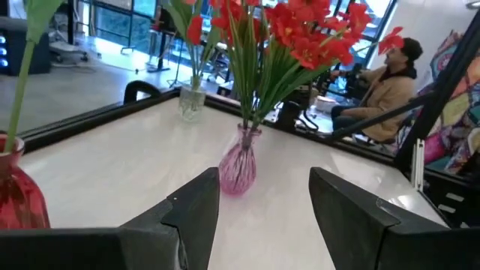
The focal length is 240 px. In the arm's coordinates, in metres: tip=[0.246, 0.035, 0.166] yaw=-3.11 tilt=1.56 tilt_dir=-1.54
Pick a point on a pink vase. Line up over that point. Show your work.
Pink vase: pixel (240, 162)
Spot straight below the gripper: below the image
Error right in the image ≈ 0.015 m
Error up in the image ≈ 0.231 m
Image right, in the arm's axes = (cos(yaw), sin(yaw)) = (cos(-3.11), sin(-3.11)) = (-1.000, -0.032)
Image up, in the arm's axes = (-sin(yaw), cos(yaw)) = (0.032, -1.000)
Move = error right · image right + error up · image up = 0.015 · (-1.000, -0.032) + 0.231 · (0.032, -1.000) = (-0.008, -0.231) m
Goal = tip + move = (0.246, 0.035) + (-0.008, -0.231) = (0.238, -0.196) m
Distance to move = √((-0.008)² + (-0.231)²) = 0.231 m
Lined up before moving (within 0.02 m)? 0.231 ≥ 0.02, so no
